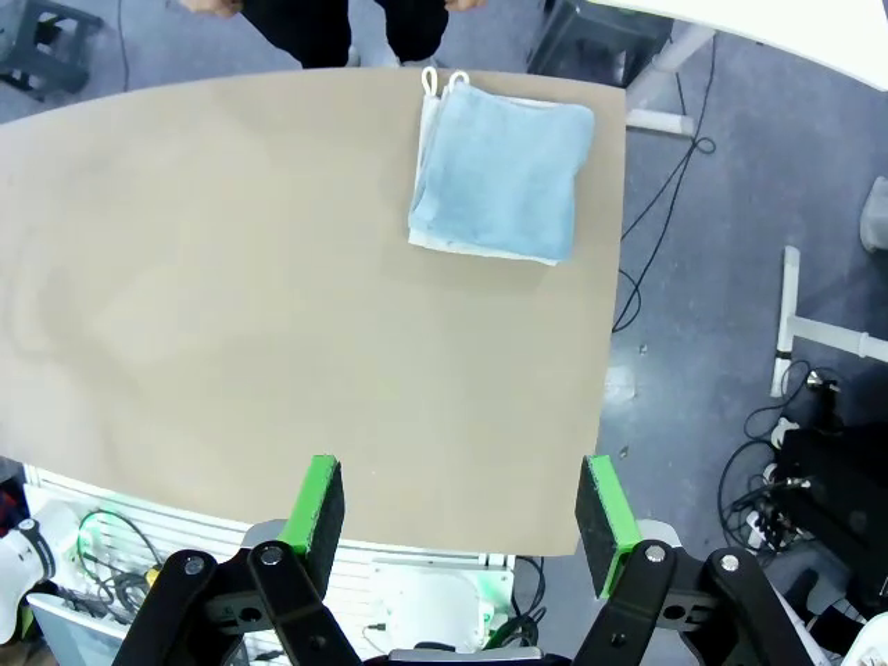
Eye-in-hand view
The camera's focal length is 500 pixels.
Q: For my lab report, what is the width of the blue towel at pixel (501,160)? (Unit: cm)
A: 16.9 centimeters
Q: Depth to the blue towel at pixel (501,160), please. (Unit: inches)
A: 20.3 inches
